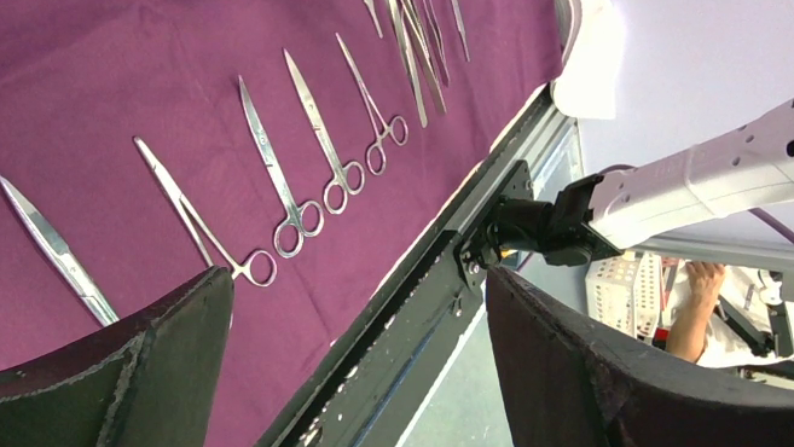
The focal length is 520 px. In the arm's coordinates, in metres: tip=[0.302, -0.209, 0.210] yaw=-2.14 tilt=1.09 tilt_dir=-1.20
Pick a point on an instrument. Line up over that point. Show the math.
Instrument: pixel (54, 248)
Going straight down, the gripper lands at: (83, 226)
Error right in the picture: about -0.014 m
Error up in the picture: about -0.010 m
Picture right, in the arm's axes = (cos(yaw), sin(yaw)) = (cos(-2.14), sin(-2.14)) = (-0.539, -0.842)
Picture up, in the arm's axes = (-sin(yaw), cos(yaw)) = (0.842, -0.539)
Move = error right * picture right + error up * picture up = -0.014 * (-0.539, -0.842) + (-0.010) * (0.842, -0.539) = (-0.001, 0.017) m
Target = tip + move = (0.302, -0.209) + (-0.001, 0.017) = (0.301, -0.192) m
Distance to move = sqrt((-0.001)^2 + 0.017^2) = 0.017 m
Lined up before the move (within 0.02 m)? 0.017 < 0.02, so yes
